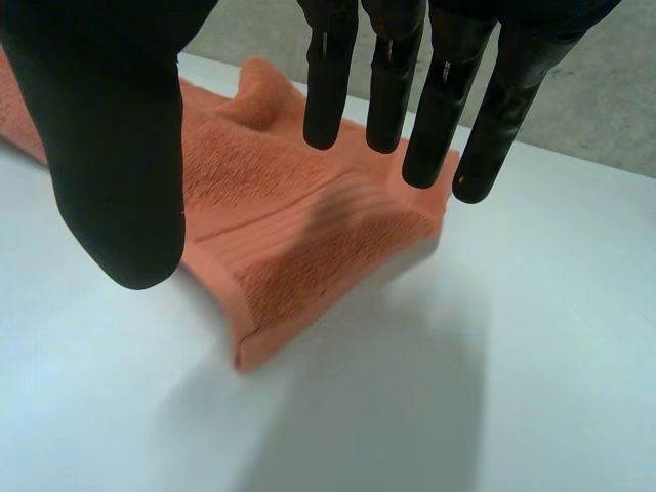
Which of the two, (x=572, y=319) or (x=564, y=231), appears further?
(x=564, y=231)

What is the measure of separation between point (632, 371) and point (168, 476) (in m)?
0.22

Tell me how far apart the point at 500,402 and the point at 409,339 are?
4.6 cm

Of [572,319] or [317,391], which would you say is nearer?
[317,391]

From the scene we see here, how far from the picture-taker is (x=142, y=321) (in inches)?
7.05

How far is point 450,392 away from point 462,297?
71 mm

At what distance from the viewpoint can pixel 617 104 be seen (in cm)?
56.7

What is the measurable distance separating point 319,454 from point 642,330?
21.0 centimetres

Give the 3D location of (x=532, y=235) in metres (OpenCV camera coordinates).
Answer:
(0.164, -0.006, 0.317)

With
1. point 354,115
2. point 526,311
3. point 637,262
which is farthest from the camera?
point 354,115

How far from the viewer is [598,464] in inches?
6.03

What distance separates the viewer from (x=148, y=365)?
16.2 centimetres

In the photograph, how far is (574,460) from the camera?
0.502ft

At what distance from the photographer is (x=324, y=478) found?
5.28 inches

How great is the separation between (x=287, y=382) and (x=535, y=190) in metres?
0.36

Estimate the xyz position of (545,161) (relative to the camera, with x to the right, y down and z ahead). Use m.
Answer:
(0.306, -0.112, 0.555)

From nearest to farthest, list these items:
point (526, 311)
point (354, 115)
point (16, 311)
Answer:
point (16, 311) < point (526, 311) < point (354, 115)

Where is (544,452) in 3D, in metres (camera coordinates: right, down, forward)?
(0.085, 0.081, 0.154)

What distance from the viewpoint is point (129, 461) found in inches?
5.24

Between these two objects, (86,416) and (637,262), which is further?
(637,262)

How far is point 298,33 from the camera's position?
69.0 cm

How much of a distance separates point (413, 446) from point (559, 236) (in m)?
0.25

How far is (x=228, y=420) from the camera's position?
14.5 cm
